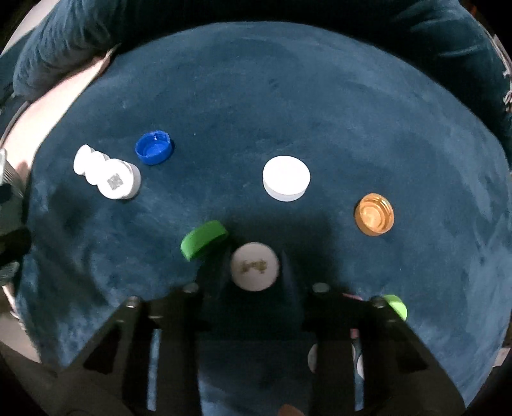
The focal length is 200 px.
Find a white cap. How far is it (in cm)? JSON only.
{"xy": [255, 265], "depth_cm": 12.3}
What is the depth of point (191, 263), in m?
0.13
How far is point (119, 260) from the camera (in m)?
0.13
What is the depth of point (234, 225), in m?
0.14
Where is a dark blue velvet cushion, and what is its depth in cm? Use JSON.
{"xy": [240, 96], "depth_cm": 18.5}
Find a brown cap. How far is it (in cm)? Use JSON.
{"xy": [374, 214], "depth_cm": 12.9}
